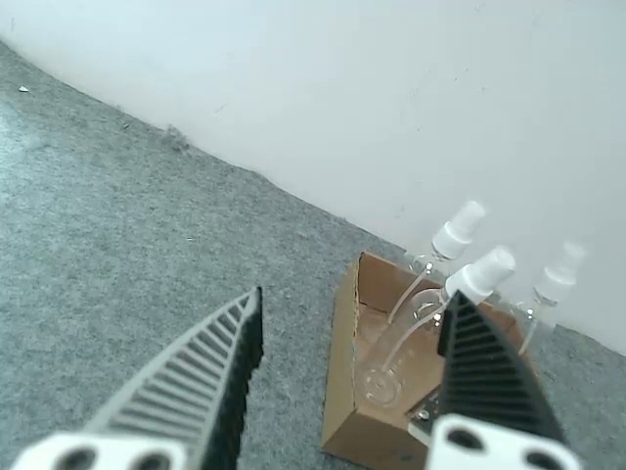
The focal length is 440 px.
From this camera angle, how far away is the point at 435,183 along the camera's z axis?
18.64 inches

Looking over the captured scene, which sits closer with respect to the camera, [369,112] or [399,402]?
[399,402]

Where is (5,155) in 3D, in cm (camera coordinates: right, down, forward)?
(-26.2, -7.0, 37.7)

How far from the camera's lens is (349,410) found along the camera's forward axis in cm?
25.7

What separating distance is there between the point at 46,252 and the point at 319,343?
21.3 cm

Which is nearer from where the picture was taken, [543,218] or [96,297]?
[96,297]

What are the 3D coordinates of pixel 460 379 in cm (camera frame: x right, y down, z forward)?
(3.0, 2.9, 9.1)

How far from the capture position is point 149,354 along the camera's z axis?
28.7 centimetres

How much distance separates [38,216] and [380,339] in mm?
280

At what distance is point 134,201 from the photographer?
397 millimetres

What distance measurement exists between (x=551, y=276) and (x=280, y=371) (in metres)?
0.209

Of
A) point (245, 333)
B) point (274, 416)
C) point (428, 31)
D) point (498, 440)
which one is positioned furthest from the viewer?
point (428, 31)

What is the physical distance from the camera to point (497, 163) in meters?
0.450

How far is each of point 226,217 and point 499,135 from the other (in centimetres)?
28.0

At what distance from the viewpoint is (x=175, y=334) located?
307 millimetres

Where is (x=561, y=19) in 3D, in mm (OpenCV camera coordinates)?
(213, -186, 377)

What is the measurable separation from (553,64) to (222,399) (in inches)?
16.90

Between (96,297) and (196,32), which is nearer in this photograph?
(96,297)

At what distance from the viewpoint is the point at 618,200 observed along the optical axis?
0.444 m

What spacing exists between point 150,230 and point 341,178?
215 mm

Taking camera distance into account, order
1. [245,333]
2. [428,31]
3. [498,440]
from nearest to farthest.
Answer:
[498,440], [245,333], [428,31]

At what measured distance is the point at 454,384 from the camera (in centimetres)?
8.9

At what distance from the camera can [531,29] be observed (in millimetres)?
386
